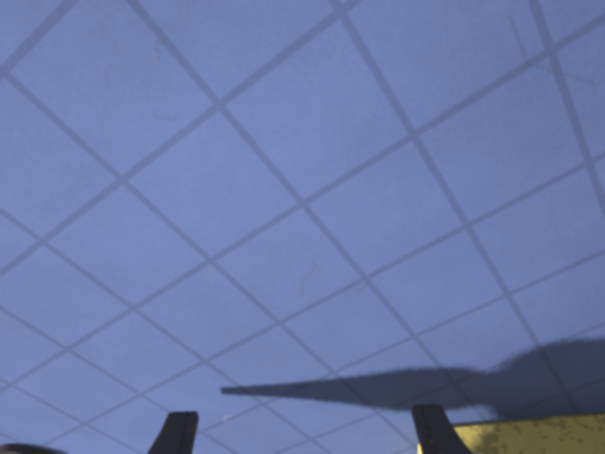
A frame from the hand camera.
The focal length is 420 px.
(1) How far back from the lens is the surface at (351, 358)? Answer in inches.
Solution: 5.1
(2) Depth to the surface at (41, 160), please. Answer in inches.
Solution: 3.5
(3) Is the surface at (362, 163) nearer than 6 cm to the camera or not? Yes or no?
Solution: no
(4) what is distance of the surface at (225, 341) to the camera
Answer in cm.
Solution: 12.3
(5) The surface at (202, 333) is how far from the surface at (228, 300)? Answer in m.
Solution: 0.016
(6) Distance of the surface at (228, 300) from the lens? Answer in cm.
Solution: 11.4
